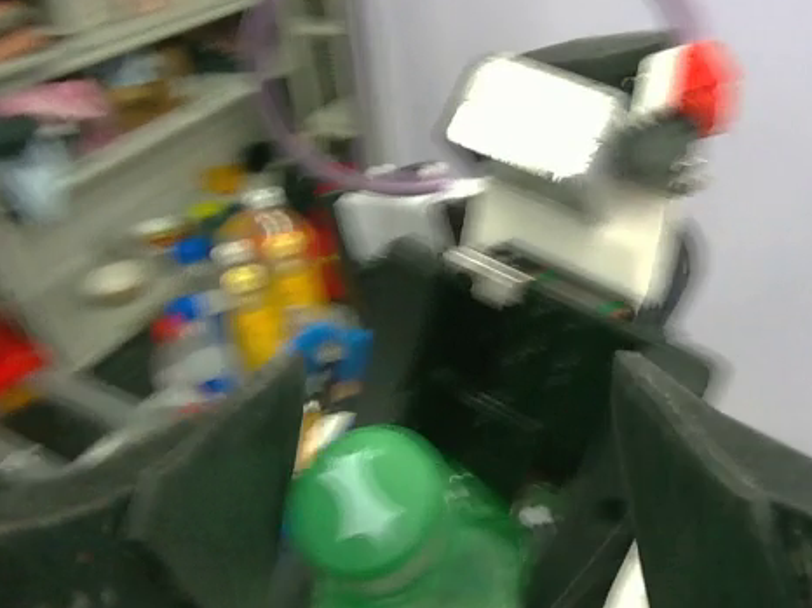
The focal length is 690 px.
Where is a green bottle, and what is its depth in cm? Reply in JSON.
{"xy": [417, 553], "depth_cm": 12.9}
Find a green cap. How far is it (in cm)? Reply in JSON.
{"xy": [366, 507], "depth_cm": 12.5}
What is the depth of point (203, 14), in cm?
215.6
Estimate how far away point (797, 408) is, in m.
0.75
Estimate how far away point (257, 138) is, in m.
2.83
